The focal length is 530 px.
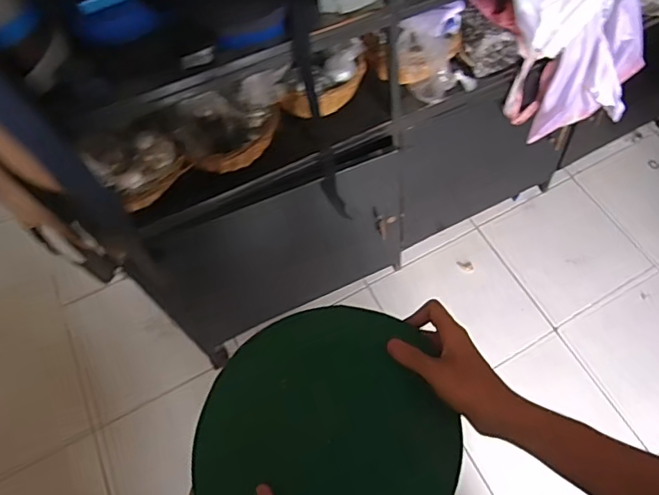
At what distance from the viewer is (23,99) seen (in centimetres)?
64.1

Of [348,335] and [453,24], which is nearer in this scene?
[348,335]

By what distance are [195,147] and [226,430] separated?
22.19 inches

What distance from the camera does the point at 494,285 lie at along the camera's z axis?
154.5 cm

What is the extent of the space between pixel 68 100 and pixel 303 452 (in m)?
0.54

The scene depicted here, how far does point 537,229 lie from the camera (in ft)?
5.27

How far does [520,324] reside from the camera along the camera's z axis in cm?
149.9

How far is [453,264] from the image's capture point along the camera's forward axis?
158.5cm

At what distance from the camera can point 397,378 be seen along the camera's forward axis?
506mm

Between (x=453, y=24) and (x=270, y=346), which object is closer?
(x=270, y=346)

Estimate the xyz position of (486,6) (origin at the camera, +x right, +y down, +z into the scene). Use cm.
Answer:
(30.8, -47.3, 97.4)

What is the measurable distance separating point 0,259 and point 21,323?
20.7cm

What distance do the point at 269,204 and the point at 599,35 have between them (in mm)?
1148

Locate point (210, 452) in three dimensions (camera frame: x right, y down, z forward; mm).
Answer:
(-93, 167, 471)

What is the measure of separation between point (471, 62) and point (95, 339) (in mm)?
1257

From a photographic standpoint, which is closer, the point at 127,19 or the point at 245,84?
the point at 127,19

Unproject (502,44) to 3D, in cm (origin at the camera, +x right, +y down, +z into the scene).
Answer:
(36.1, -42.3, 103.6)

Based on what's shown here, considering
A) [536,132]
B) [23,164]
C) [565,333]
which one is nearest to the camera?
[23,164]

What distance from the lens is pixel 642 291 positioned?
1.44m

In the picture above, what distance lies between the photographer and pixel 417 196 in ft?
5.33

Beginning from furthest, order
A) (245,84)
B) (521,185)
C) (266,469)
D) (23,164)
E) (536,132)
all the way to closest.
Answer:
(521,185)
(536,132)
(245,84)
(23,164)
(266,469)

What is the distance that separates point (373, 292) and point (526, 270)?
46.8cm

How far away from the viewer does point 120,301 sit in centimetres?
163.3
